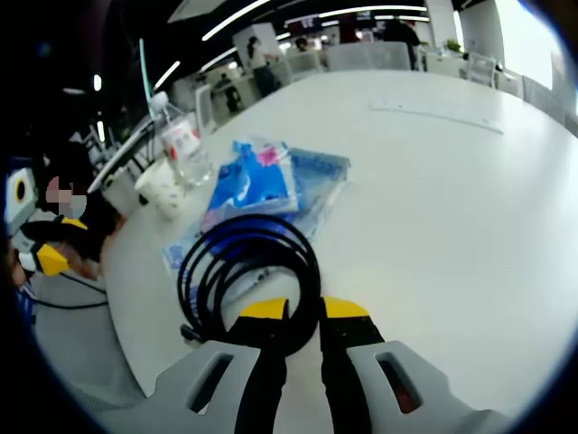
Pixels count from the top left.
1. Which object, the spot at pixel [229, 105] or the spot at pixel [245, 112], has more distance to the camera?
the spot at pixel [229, 105]
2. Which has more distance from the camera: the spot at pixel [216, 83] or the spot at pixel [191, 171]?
the spot at pixel [216, 83]
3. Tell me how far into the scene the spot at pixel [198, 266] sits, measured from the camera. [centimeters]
16.6 centimeters
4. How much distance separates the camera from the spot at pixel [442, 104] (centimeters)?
27.7 centimeters
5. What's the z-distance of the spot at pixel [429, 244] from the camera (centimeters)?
12.4 centimeters
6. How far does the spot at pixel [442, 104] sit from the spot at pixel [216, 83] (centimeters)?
459.9 centimeters
